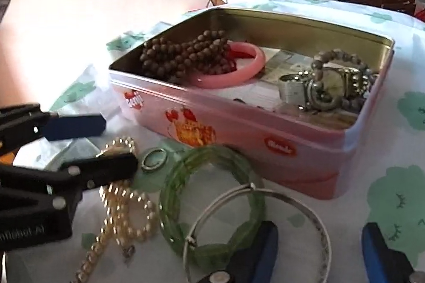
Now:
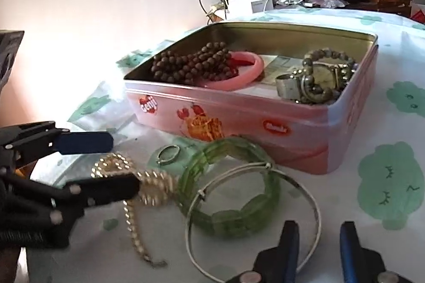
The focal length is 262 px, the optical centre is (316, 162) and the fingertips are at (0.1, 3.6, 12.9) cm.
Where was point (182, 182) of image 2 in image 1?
[163, 197]
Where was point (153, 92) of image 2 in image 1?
[139, 88]
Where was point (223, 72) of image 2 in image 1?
[220, 65]
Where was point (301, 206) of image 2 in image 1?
[305, 234]
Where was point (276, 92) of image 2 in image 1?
[278, 94]
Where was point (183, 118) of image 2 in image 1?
[171, 120]
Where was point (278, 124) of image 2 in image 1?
[282, 144]
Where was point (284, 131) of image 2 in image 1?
[289, 152]
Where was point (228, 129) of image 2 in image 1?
[222, 139]
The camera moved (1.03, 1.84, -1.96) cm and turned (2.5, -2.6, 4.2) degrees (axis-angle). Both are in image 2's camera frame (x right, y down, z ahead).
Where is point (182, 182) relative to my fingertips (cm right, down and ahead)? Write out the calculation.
Same point in image 1: (163, 197)
Lens distortion: too large to triangulate
Estimated depth ≈ 14.2 cm
Right of the camera ≈ -8.0 cm
Down from the camera ≈ 1.2 cm
Offset = (right, down, depth) - fingertips = (-8.0, 1.2, 14.2) - (0.1, 3.6, 12.9) = (-8.1, -2.4, 1.3) cm
If I closed now, would that point be between the fingertips? no
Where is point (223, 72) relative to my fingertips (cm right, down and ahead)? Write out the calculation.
Same point in image 1: (220, 65)
Lens distortion: noticeable, but triangulation still works here
Corrected for the turn = (220, 65) rotated by (-2.5, 2.6, -4.2) degrees = (228, 86)
Parallax in y = 86 - 72 = 14 px
Pixels from centre = 86 - 162 = -76 px
Depth = (focal length · move down - pixels from centre · move ahead) / parallax = (262 · 1.84 - (-76) · (-1.96)) / 14 = (482.08 - 148.96) / 14 = 333.12 / 14 = 23.8 cm
Right of the camera ≈ -9.2 cm
Down from the camera ≈ -8.9 cm
Offset = (right, down, depth) - fingertips = (-9.2, -8.9, 23.8) - (0.1, 3.6, 12.9) = (-9.3, -12.5, 10.9) cm
If I closed now, would that point be between the fingertips? no
